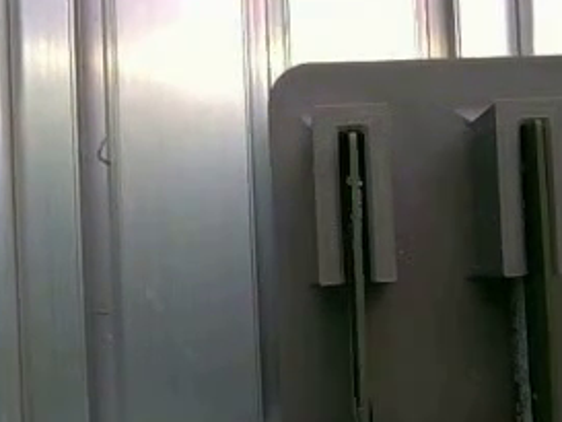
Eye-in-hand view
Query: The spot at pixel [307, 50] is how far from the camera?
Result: It's about 19.0 centimetres away.
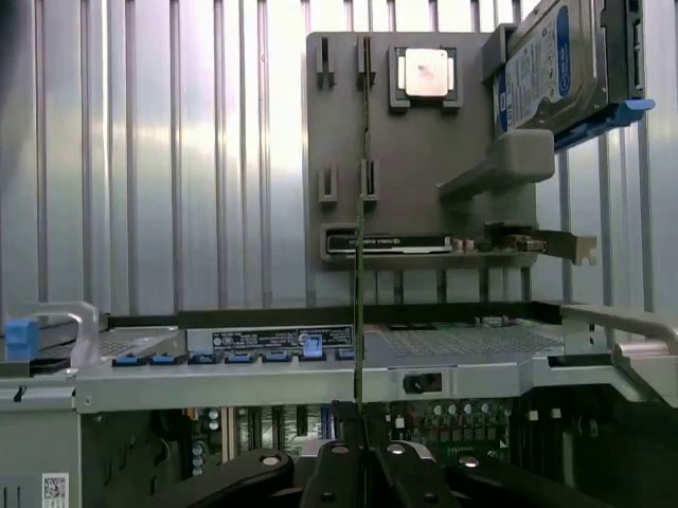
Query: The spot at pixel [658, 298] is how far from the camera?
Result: It's about 39.4 centimetres away.
